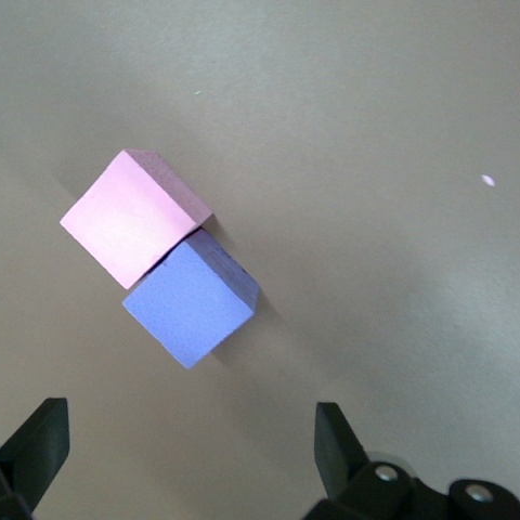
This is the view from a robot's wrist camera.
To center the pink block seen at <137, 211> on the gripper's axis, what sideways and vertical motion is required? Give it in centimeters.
You'd move 3.8 centimeters to the left and 8.6 centimeters up.
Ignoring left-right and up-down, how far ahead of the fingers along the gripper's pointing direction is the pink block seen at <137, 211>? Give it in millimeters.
About 89 millimeters, forward only.
